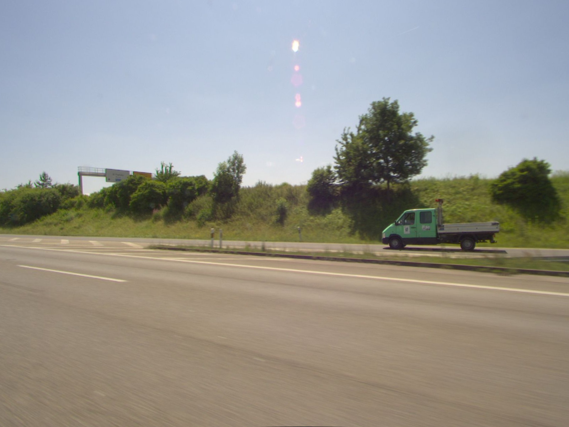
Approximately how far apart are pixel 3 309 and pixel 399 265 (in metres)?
10.2

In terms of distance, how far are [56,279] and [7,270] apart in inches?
127

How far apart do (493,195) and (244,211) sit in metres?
21.8

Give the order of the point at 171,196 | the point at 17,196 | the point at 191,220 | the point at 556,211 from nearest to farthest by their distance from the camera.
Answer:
the point at 556,211, the point at 191,220, the point at 171,196, the point at 17,196

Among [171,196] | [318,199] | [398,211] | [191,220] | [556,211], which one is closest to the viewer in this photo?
[556,211]

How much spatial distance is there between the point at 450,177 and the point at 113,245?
1022 inches

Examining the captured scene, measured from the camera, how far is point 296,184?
121 feet

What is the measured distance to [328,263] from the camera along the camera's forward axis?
12.2 m

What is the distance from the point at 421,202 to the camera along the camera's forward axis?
90.9 ft

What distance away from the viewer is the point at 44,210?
54348mm

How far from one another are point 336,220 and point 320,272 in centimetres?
1897

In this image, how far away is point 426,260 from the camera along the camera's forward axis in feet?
40.0

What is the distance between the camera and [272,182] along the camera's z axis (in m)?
38.6

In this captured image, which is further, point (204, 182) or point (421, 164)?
point (204, 182)

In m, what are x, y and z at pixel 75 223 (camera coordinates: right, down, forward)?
(-26.82, 1.27, 46.29)

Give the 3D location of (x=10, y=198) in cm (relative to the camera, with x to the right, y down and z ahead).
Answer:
(-4258, -229, 5673)

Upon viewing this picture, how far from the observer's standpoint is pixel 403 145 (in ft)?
86.2

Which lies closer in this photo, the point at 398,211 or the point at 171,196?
the point at 398,211

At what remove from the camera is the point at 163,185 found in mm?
44532

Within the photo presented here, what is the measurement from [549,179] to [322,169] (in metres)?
17.5

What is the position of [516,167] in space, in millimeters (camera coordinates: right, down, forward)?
(16437, -3138, 24005)

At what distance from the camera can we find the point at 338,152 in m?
32.7

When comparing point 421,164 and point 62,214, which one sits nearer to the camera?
point 421,164
